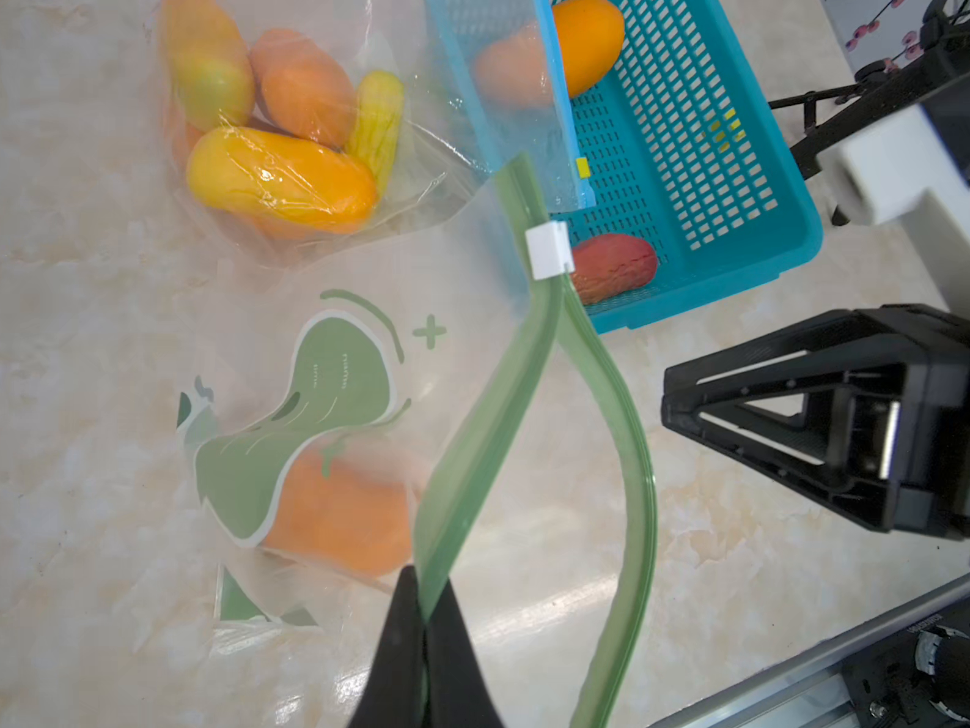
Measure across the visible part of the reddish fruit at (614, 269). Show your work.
Physical size ≈ 5.0 cm
Edges: (603, 235), (622, 292)
Size in pixels = √((622 - 603)² + (292 - 235)²) = 60 px
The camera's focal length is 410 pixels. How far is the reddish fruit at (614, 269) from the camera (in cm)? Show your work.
Depth = focal length · physical size / size in pixels = 410 · 5.0 / 60 = 34.2 cm
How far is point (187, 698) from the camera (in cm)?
28.9
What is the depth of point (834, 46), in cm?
53.5
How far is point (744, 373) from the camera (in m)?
0.180
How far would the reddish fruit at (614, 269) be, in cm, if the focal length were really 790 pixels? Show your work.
Depth = focal length · physical size / size in pixels = 790 · 5.0 / 60 = 65.8 cm
